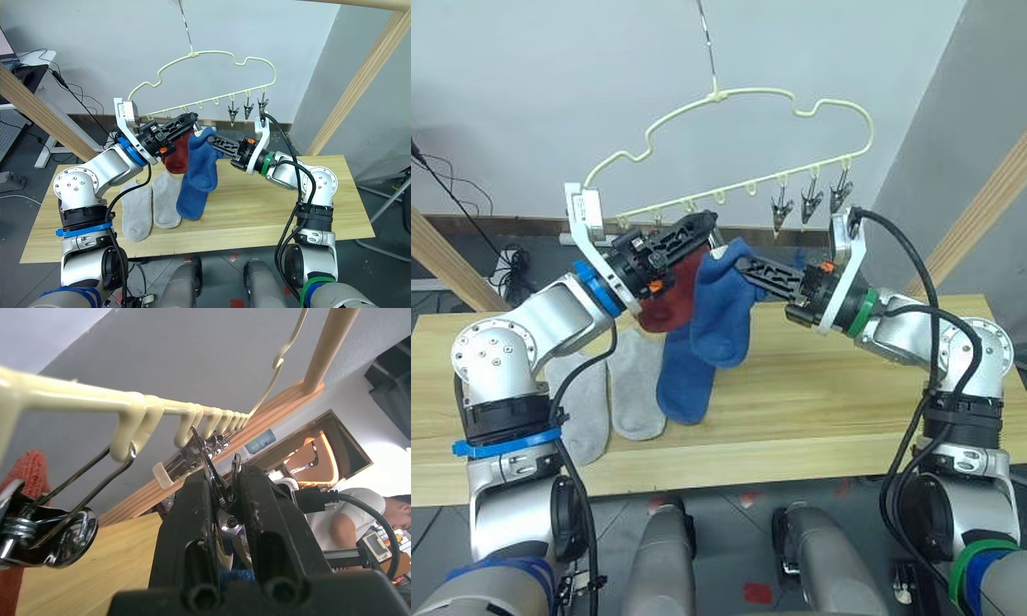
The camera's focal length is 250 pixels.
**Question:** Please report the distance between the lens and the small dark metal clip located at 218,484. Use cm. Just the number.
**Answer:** 9.9

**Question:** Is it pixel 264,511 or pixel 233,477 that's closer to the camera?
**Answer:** pixel 264,511

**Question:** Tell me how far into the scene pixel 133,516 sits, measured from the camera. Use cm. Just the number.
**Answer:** 51.0

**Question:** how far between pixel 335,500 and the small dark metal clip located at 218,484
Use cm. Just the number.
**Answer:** 15.1

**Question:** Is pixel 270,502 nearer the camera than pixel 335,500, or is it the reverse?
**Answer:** pixel 270,502

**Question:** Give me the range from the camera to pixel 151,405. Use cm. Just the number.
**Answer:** 9.2

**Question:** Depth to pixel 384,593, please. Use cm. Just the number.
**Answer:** 4.5

